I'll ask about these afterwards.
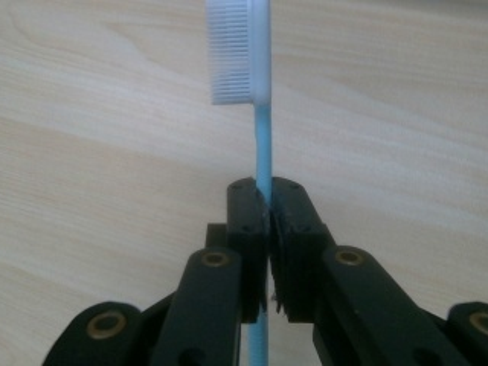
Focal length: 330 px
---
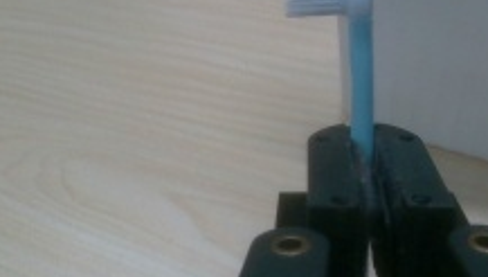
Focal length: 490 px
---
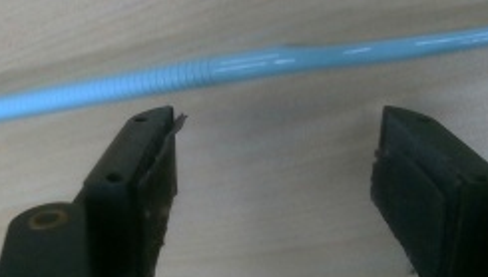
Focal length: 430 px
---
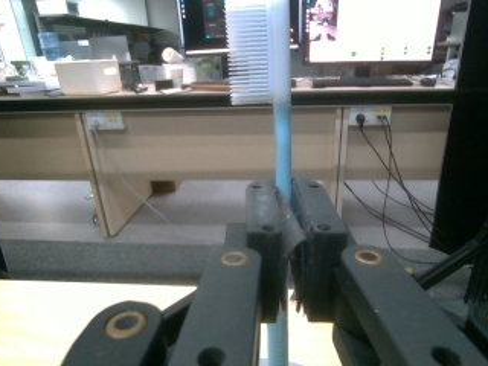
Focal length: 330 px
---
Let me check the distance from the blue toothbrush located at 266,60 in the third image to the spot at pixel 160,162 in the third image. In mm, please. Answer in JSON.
{"answer_mm": 43}
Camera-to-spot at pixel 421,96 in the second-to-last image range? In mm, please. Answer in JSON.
{"answer_mm": 113}
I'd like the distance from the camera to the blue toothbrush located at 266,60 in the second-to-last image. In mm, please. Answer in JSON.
{"answer_mm": 113}
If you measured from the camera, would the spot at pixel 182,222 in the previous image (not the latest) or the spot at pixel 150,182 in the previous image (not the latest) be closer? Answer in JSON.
{"answer": "spot at pixel 150,182 in the previous image (not the latest)"}
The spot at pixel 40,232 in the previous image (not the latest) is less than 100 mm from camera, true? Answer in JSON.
{"answer": true}
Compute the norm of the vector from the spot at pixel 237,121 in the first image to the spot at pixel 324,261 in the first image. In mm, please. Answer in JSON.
{"answer_mm": 121}
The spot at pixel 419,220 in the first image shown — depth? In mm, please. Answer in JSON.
{"answer_mm": 163}
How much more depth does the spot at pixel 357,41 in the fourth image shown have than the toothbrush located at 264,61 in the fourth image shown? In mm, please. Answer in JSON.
{"answer_mm": 1454}
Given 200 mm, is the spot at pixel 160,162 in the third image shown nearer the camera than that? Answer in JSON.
{"answer": true}
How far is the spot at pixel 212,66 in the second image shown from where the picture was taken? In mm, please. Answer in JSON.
{"answer_mm": 331}
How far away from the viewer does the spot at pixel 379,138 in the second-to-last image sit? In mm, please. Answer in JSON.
{"answer_mm": 119}
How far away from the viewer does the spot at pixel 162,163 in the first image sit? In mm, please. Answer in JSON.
{"answer_mm": 182}
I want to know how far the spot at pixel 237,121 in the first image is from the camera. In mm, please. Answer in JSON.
{"answer_mm": 179}
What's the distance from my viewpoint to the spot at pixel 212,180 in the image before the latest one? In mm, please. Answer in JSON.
{"answer_mm": 136}
